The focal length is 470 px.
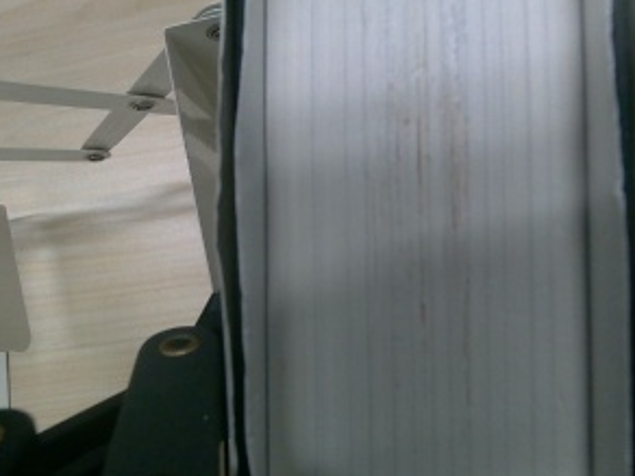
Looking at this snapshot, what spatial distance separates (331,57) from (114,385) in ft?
0.84

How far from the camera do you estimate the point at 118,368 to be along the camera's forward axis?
0.27m

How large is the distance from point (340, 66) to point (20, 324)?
253 mm

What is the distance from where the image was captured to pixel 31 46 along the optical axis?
282 mm

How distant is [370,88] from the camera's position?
6.1 centimetres

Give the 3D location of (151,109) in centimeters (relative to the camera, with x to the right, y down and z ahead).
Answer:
(-6.1, -4.7, 17.5)

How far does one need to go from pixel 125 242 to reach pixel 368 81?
0.24m

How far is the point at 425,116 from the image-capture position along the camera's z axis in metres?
0.06

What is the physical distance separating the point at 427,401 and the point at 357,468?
1.3 centimetres

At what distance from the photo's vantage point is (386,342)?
0.06 metres

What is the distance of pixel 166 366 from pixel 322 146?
4.2 centimetres

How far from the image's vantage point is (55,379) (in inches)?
10.57

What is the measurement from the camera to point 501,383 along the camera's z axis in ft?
0.20

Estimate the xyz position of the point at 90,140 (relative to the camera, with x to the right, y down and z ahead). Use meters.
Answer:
(-0.096, -0.041, 0.202)

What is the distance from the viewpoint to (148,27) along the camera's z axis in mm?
281

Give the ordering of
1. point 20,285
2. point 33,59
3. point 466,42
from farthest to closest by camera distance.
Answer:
point 33,59 > point 20,285 > point 466,42

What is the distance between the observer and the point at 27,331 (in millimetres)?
252

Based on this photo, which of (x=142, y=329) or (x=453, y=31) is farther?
(x=142, y=329)

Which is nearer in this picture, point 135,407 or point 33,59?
point 135,407

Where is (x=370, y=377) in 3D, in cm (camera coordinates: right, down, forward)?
(0.7, 1.8, 6.2)

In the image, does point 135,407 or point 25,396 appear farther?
point 25,396

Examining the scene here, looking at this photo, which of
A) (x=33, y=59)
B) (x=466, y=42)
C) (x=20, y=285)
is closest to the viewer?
(x=466, y=42)

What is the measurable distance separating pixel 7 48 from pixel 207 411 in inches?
12.10
